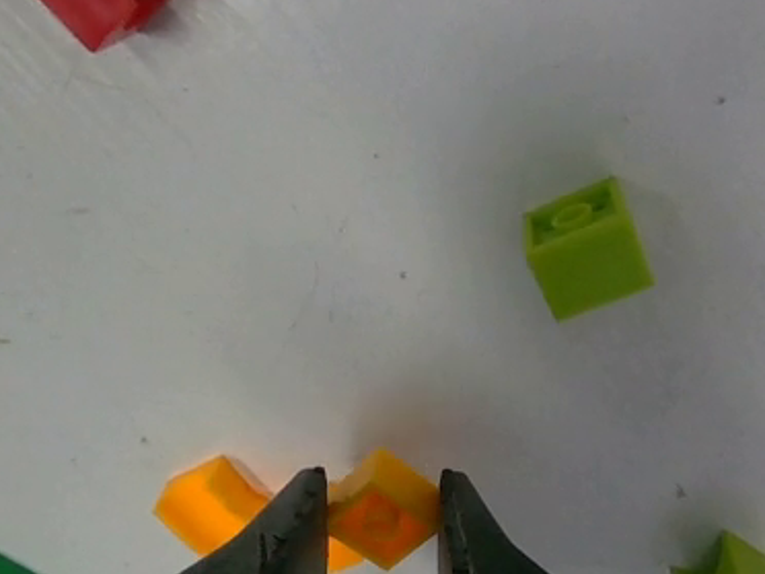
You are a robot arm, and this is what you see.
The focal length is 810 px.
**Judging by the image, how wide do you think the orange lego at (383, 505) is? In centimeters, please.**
1.8 centimeters.

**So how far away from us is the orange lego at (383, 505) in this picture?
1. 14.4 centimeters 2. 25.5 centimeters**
1

